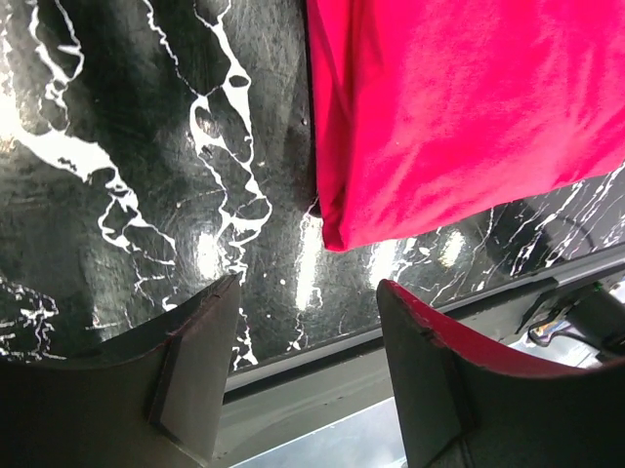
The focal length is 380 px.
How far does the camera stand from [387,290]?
13.7cm

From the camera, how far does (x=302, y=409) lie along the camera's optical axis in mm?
354

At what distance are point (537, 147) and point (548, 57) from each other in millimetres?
44

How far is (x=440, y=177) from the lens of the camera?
18.0cm

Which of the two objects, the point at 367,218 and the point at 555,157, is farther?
the point at 555,157

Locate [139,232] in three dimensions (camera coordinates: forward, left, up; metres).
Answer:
(0.163, 0.075, 0.002)

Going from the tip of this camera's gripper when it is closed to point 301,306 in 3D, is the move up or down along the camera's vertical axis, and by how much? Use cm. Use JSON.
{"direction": "down", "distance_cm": 2.6}

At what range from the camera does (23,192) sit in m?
0.13

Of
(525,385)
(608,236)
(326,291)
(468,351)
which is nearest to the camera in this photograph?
(525,385)

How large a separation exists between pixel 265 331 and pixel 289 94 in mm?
157

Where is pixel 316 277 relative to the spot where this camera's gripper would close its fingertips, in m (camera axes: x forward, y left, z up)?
(0.090, -0.004, -0.006)

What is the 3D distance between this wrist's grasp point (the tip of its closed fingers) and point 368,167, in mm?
55

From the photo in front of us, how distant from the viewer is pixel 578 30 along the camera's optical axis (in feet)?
0.54

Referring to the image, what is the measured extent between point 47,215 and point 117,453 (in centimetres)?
11.2

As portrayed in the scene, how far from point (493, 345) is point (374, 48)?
0.10 metres

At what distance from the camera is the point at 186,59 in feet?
0.42

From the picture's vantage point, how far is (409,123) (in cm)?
15.7

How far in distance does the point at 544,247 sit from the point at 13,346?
1.369ft

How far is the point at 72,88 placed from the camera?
0.12 metres

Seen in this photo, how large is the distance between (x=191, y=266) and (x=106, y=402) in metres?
0.14

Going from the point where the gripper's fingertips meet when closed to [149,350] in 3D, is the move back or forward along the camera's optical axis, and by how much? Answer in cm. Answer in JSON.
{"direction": "back", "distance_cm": 7.4}

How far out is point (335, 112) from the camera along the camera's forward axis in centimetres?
15.5

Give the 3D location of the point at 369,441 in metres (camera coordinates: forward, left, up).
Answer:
(0.530, -0.078, -0.286)

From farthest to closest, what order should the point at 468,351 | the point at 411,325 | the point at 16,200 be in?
the point at 16,200 > the point at 411,325 > the point at 468,351

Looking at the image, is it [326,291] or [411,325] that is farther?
[326,291]

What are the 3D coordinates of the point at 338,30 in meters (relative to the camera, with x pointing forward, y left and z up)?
(0.129, -0.008, 0.071)

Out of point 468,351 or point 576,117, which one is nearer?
point 468,351
